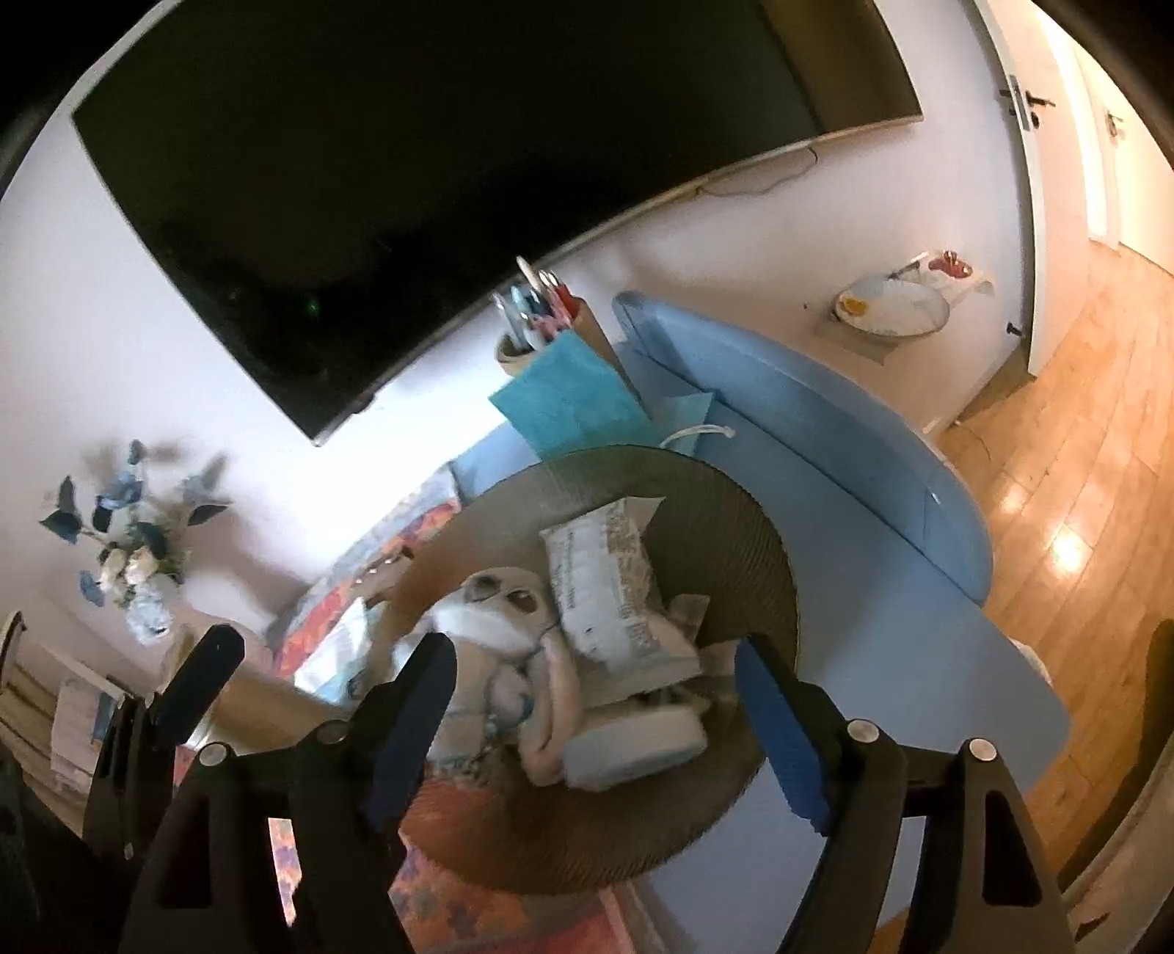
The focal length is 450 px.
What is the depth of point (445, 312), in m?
0.364
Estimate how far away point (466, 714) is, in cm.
21.9
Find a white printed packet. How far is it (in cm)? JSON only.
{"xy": [602, 580], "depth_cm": 26.3}
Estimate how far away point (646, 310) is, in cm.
42.7
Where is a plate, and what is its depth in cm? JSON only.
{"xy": [892, 305], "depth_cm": 61.2}
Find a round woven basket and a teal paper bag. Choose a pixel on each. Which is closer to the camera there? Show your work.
Round woven basket: at (742, 514), depth: about 24.3 cm
Teal paper bag: at (573, 404), depth: about 37.3 cm
Depths: 24.3 < 37.3
Closer: round woven basket
